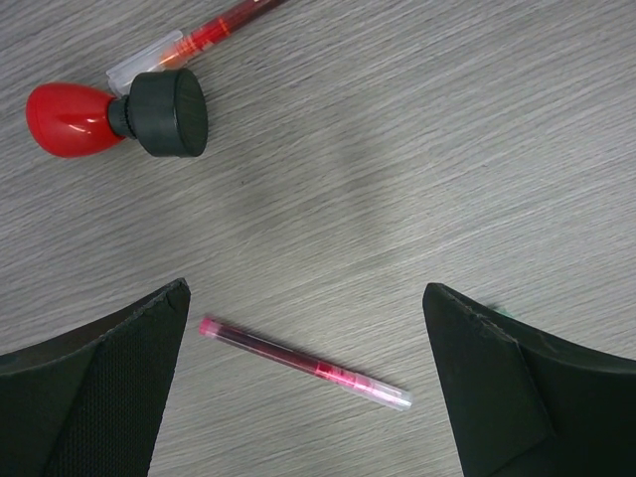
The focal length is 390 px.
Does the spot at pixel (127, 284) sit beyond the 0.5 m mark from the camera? No.
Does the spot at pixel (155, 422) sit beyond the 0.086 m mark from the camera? Yes.
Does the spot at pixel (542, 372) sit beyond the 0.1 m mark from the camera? No.
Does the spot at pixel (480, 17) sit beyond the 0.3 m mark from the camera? No.
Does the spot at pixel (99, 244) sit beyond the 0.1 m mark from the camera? Yes.
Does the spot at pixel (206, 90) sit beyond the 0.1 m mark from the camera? Yes.
